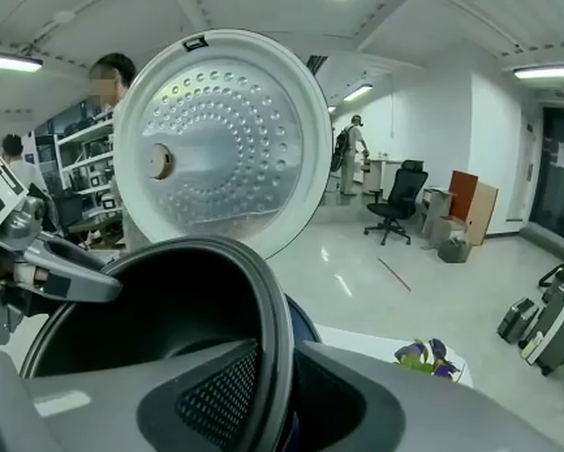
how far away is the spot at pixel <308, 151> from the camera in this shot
About 0.18 m

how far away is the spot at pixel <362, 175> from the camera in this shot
About 4.07 m

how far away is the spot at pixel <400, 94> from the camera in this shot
About 3.08 m

